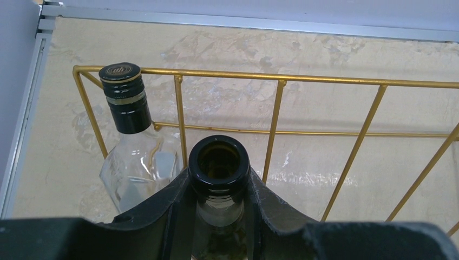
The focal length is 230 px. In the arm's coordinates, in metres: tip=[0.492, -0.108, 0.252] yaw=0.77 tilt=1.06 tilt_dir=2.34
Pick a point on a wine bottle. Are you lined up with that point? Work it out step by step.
Wine bottle: pixel (141, 168)
Spot straight below the gripper: (220, 170)
Gap right in the picture ≈ -0.072 m
Gap up in the picture ≈ 0.005 m
Picture right, in the arm's axes = (cos(yaw), sin(yaw)) = (cos(0.77), sin(0.77)) = (0.718, 0.696)
Picture up, in the arm's axes = (-sin(yaw), cos(yaw)) = (-0.696, 0.718)
Move = gap right × picture right + gap up × picture up = -0.072 × (0.718, 0.696) + 0.005 × (-0.696, 0.718) = (-0.055, -0.047) m
New position = tip + move = (0.492, -0.108) + (-0.055, -0.047) = (0.437, -0.155) m
Length of the move = √((-0.055)² + (-0.047)²) = 0.072 m
Lined up (within 0.02 m)? 0.072 ≥ 0.02, so no
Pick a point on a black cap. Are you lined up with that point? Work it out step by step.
Black cap: pixel (120, 75)
Spot straight below the gripper: (220, 170)
Gap right in the picture ≈ -0.072 m
Gap up in the picture ≈ 0.065 m
Picture right, in the arm's axes = (cos(yaw), sin(yaw)) = (cos(0.77), sin(0.77)) = (0.718, 0.696)
Picture up, in the arm's axes = (-sin(yaw), cos(yaw)) = (-0.696, 0.718)
Move = gap right × picture right + gap up × picture up = -0.072 × (0.718, 0.696) + 0.065 × (-0.696, 0.718) = (-0.097, -0.003) m
New position = tip + move = (0.492, -0.108) + (-0.097, -0.003) = (0.395, -0.111) m
Length of the move = √((-0.097)² + (-0.003)²) = 0.097 m
Lined up (within 0.02 m)? 0.097 ≥ 0.02, so no
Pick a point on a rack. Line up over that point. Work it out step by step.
Rack: pixel (82, 70)
Spot straight below the gripper: (220, 170)
Gap right in the picture ≈ -0.115 m
Gap up in the picture ≈ 0.081 m
Picture right, in the arm's axes = (cos(yaw), sin(yaw)) = (cos(0.77), sin(0.77)) = (0.718, 0.696)
Picture up, in the arm's axes = (-sin(yaw), cos(yaw)) = (-0.696, 0.718)
Move = gap right × picture right + gap up × picture up = -0.115 × (0.718, 0.696) + 0.081 × (-0.696, 0.718) = (-0.139, -0.022) m
New position = tip + move = (0.492, -0.108) + (-0.139, -0.022) = (0.353, -0.130) m
Length of the move = √((-0.139)² + (-0.022)²) = 0.141 m
Lined up to begin with (within 0.02 m)? 0.141 ≥ 0.02, so no
